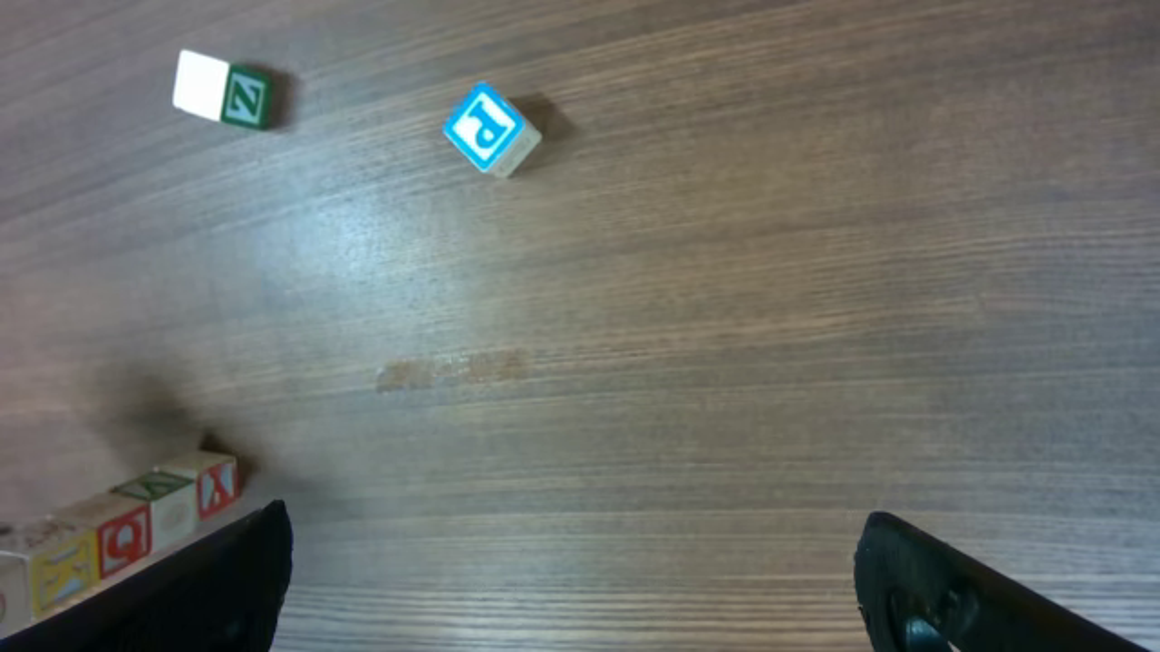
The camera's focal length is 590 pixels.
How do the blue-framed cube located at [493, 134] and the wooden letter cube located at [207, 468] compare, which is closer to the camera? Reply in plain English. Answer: I'd say the blue-framed cube.
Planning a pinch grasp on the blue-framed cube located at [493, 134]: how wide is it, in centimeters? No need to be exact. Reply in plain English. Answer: My estimate is 4 cm.
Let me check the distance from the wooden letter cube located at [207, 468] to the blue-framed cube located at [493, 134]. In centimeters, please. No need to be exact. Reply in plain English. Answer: It comes to 26 cm.
